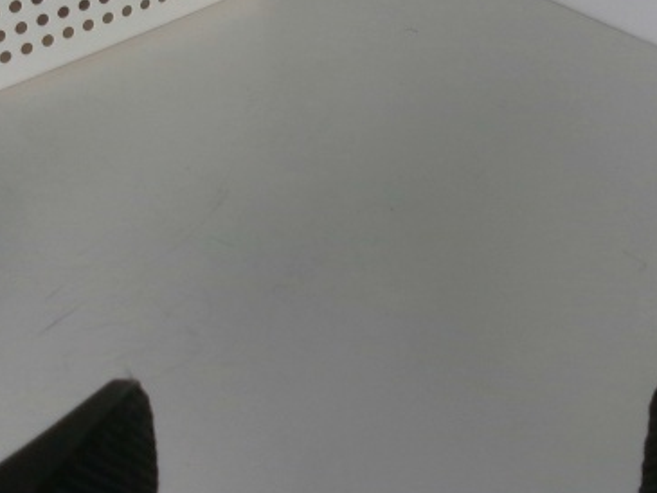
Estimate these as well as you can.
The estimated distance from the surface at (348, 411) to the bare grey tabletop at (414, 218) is 5.5 inches.
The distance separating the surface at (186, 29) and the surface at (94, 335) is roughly 11.7 inches.
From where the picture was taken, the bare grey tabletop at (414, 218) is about 19.1 inches away.
